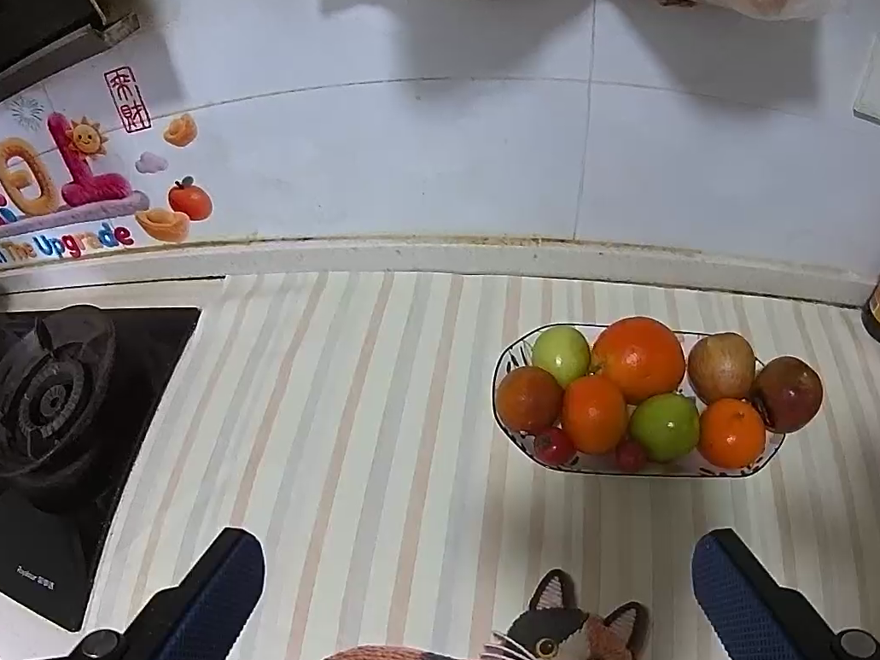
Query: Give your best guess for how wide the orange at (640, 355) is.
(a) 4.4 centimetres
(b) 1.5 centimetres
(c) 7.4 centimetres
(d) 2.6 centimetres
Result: c
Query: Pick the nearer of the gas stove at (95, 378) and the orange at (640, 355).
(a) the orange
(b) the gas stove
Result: a
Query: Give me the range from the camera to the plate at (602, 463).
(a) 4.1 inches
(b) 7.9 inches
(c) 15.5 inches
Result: c
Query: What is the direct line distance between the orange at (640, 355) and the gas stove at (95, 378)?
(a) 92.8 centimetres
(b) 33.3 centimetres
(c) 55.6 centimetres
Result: c
